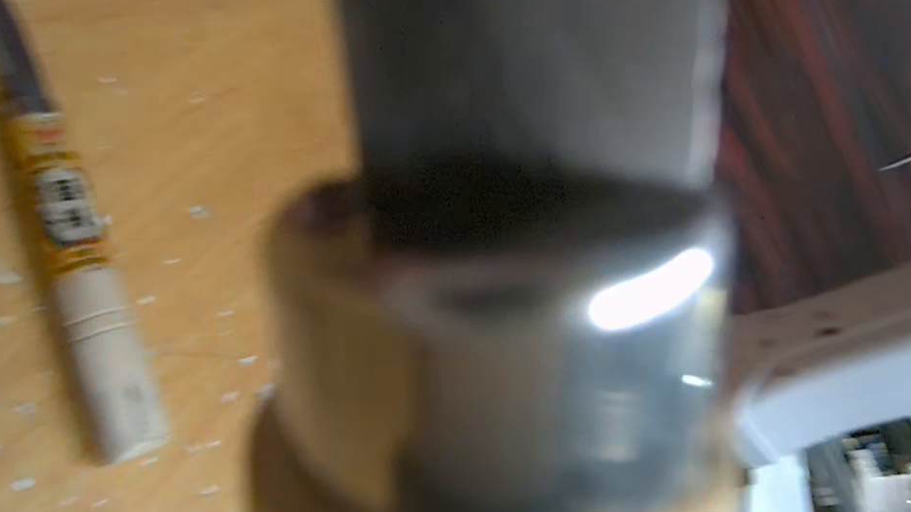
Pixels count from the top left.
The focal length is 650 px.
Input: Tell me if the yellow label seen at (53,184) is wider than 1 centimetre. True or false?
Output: True
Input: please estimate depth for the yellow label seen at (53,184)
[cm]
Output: 24.3 centimetres
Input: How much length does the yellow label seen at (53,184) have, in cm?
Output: 5.9 centimetres
